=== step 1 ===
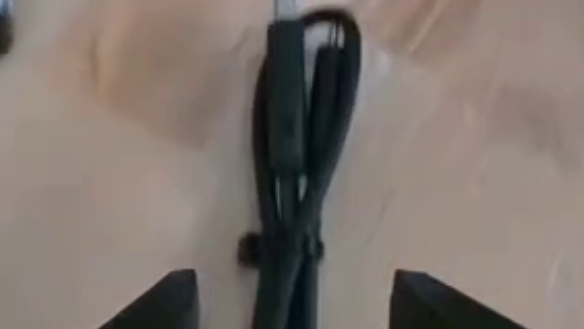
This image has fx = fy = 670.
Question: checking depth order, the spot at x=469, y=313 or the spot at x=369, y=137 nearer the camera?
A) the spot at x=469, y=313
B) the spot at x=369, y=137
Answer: A) the spot at x=469, y=313

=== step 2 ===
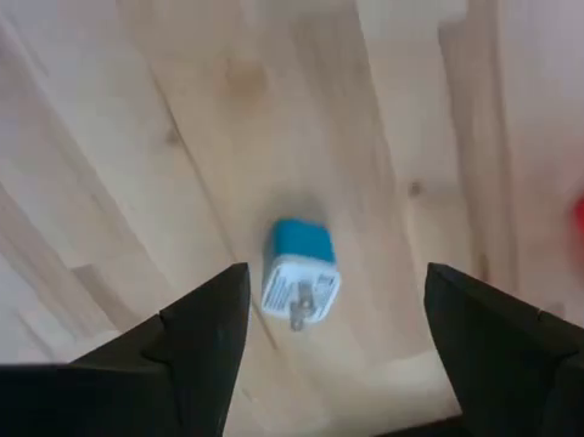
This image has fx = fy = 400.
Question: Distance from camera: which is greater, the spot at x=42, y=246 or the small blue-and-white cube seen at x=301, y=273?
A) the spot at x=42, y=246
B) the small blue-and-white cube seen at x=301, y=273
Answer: A) the spot at x=42, y=246

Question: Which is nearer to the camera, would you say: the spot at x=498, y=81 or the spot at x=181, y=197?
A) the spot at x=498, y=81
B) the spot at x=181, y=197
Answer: A) the spot at x=498, y=81

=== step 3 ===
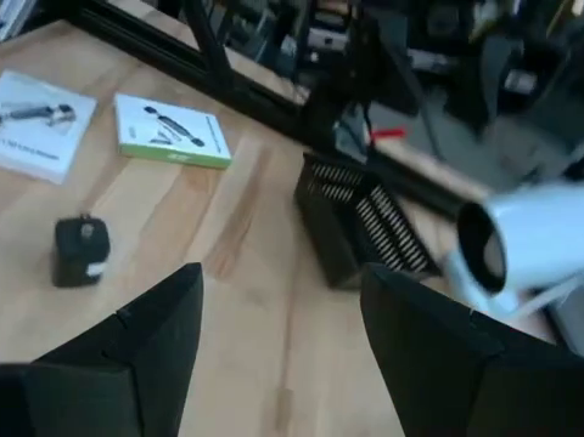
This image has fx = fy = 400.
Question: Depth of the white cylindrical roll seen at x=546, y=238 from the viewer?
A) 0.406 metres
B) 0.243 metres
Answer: A) 0.406 metres

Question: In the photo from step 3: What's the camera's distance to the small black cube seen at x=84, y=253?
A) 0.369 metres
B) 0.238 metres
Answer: B) 0.238 metres

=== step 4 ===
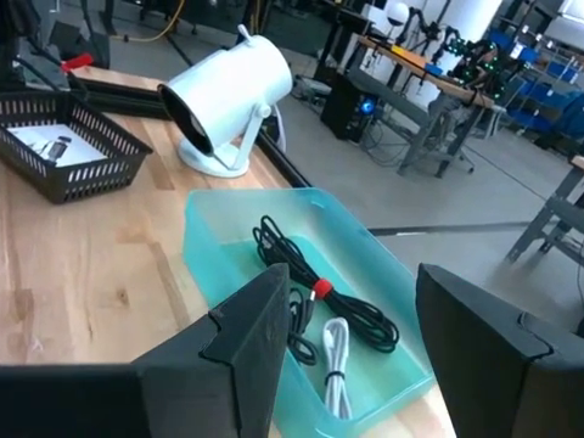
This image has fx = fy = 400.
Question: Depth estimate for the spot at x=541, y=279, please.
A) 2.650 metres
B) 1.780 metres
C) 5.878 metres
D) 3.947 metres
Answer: A) 2.650 metres

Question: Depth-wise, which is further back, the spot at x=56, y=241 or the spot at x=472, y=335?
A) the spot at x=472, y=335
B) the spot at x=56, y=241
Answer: B) the spot at x=56, y=241

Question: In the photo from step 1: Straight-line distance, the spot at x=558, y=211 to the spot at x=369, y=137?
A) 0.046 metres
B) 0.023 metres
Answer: A) 0.046 metres

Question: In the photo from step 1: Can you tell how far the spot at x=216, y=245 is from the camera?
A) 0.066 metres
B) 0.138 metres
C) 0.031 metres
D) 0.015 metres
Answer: B) 0.138 metres

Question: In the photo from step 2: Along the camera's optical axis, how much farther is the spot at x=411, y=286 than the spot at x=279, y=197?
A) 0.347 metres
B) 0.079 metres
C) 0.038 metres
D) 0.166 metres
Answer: C) 0.038 metres

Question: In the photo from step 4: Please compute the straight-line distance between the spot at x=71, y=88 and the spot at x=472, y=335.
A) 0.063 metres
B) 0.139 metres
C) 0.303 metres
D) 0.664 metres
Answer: D) 0.664 metres

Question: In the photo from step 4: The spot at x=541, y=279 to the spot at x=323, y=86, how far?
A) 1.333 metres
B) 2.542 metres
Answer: B) 2.542 metres

